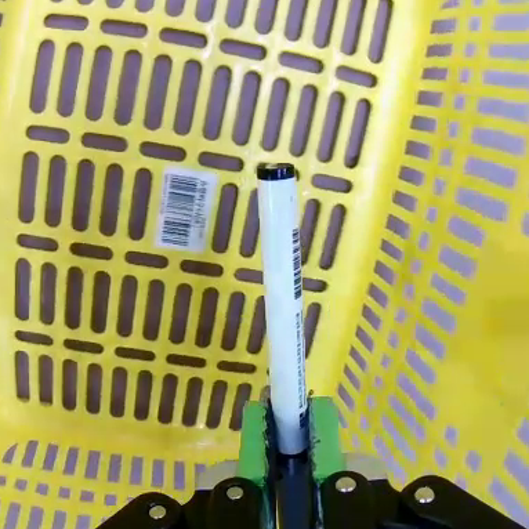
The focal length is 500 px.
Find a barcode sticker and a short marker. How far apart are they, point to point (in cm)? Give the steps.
Barcode sticker: pixel (187, 207), depth ≈ 23.4 cm
Short marker: pixel (283, 293), depth ≈ 12.4 cm
Offset across the image ≈ 5.5 cm
Depth offset = 23.4 - 12.4 = 11.0 cm
Total distance = √(offset across the image² + depth offset²) = √(5.5² + 11.0²) = 12.3 cm
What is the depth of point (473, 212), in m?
0.176
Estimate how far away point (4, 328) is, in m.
0.243
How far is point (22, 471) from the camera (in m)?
0.235
